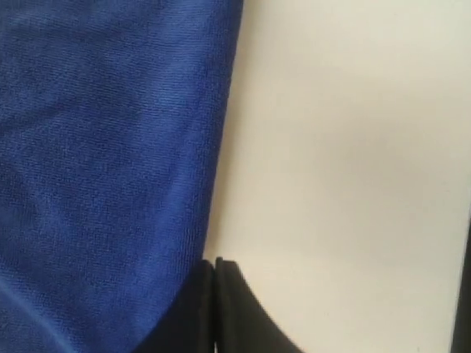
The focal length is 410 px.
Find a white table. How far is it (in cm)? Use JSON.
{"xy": [343, 150], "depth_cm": 19.4}
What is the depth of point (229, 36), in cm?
18.7
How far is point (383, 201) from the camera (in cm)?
19.4
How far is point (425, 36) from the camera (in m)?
0.20
